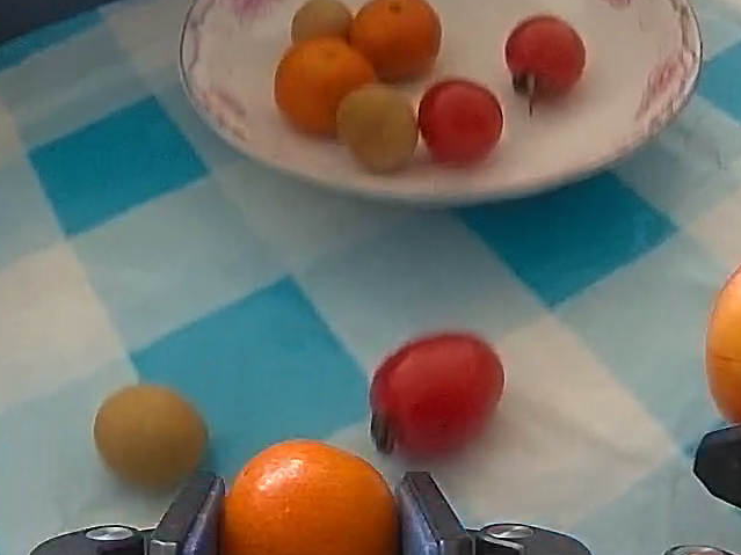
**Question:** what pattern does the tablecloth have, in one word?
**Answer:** checked

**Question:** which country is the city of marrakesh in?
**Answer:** morocco

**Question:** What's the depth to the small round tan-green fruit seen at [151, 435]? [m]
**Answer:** About 0.20 m from the camera.

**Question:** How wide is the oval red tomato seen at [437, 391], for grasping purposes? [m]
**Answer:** Roughly 0.03 m.

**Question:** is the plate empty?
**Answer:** no, there's some fruit on it.

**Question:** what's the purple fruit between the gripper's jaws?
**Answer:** it's orange, not purple

